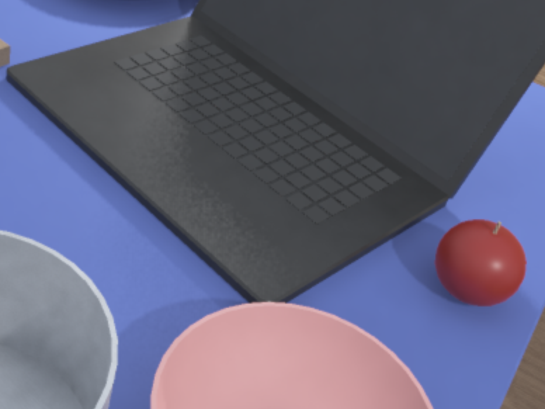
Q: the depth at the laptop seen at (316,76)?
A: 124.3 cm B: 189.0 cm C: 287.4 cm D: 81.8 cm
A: D
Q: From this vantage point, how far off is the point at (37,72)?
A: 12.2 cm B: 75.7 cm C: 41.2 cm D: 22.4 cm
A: B
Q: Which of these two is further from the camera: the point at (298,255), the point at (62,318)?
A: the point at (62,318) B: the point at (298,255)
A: B
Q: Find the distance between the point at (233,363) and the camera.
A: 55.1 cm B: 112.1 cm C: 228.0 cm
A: A
